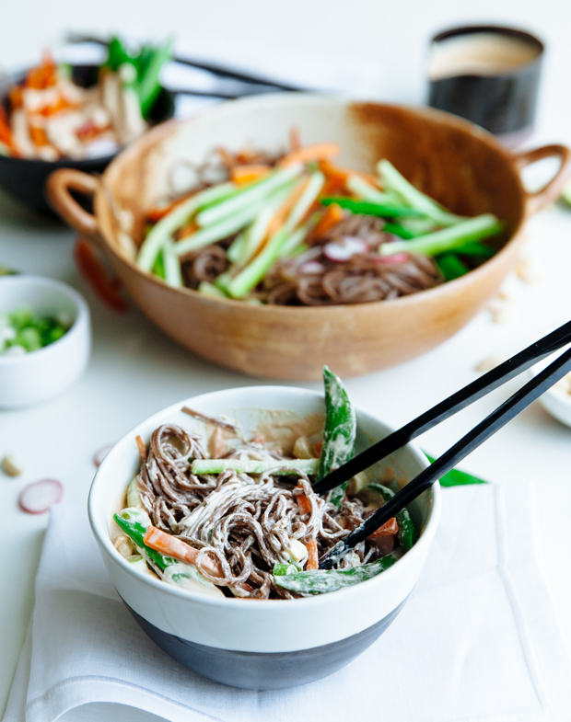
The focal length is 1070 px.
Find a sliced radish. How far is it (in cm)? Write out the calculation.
Location: (40, 496)
Endpoints: (19, 506), (62, 486)
Size in pixels = √((62 - 19)² + (506 - 486)²) = 47 px
Physical size ≈ 2.3 cm
Distance from the camera = focal length · physical size / size in pixels = 1070 · 2.3 / 47 = 52.4 cm
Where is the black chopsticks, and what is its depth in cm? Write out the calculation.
Location: (209, 68)
Endpoints: (67, 37), (307, 90)
Size in pixels = √((307 - 67)² + (90 - 37)²) = 246 px
Physical size ≈ 18.7 cm
Distance from the camera = focal length · physical size / size in pixels = 1070 · 18.7 / 246 = 81.3 cm
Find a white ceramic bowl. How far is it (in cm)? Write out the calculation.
Location: (247, 621)
Endpoints: (92, 491), (385, 626)
Size in pixels = √((385 - 92)² + (626 - 491)²) = 323 px
Physical size ≈ 12.3 cm
Distance from the camera = focal length · physical size / size in pixels = 1070 · 12.3 / 323 = 40.7 cm
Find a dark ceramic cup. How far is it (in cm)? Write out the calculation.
Location: (487, 78)
Endpoints: (437, 34), (534, 119)
Size in pixels = √((534 - 437)² + (119 - 34)²) = 129 px
Physical size ≈ 9.2 cm
Distance from the camera = focal length · physical size / size in pixels = 1070 · 9.2 / 129 = 76.3 cm
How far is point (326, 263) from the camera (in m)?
0.616
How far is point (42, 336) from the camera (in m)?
0.585
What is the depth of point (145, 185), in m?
0.661
